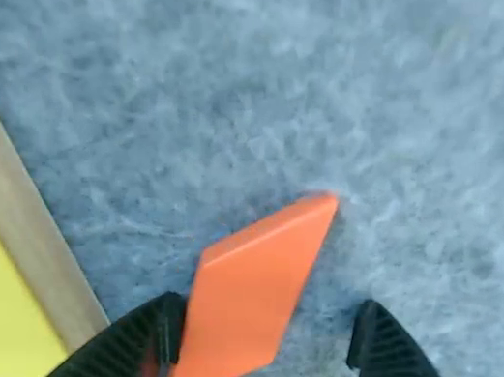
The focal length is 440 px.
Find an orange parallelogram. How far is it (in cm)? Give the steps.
Location: (259, 287)
Opposite edges: (195, 276), (289, 316)
Size in pixels = sqrt((289 - 195)**2 + (316 - 276)**2) = 102 px
Physical size ~ 2.5 cm
Distance from the camera = focal length * physical size / size in pixels = 440 * 2.5 / 102 = 10.8 cm
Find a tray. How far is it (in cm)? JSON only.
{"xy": [8, 186], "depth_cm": 9.4}
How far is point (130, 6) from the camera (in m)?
0.086
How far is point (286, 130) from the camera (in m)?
0.096
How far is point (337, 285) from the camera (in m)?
0.113
